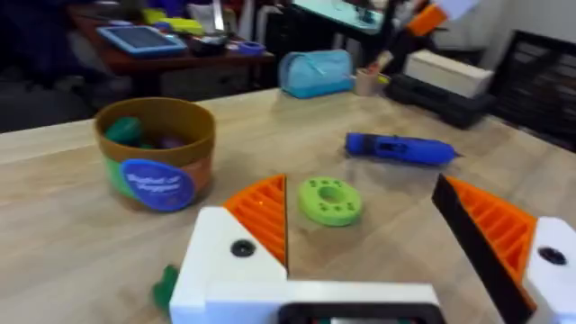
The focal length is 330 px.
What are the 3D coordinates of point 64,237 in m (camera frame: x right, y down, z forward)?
(-0.238, 0.077, 0.352)

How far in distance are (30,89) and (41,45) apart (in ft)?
1.71

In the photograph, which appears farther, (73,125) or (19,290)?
(73,125)

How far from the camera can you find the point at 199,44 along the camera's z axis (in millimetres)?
1241

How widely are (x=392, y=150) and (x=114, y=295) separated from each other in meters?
0.47

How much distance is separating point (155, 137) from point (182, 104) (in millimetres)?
61

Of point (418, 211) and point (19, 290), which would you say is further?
point (418, 211)

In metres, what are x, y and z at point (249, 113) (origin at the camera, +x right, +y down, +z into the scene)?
(-0.074, -0.106, 0.677)

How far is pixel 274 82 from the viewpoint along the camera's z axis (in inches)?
79.73

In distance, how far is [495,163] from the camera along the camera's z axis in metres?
0.67

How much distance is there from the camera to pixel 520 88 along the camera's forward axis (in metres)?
1.45

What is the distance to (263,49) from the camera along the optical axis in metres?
1.44

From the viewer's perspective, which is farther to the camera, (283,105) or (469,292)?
(283,105)

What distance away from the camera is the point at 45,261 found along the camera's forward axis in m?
0.33

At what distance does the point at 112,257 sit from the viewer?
0.34m

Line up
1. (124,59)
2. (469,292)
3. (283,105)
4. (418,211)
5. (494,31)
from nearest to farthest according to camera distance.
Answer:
(469,292) → (418,211) → (283,105) → (124,59) → (494,31)

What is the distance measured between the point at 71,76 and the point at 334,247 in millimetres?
2092

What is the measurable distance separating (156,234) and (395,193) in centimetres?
35.6

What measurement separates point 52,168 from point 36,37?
1814 millimetres

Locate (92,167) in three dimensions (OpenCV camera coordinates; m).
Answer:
(-0.268, 0.003, 0.454)

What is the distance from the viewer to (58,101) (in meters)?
2.08

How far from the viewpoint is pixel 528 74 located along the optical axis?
141.8cm

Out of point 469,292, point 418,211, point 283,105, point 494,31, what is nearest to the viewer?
point 469,292
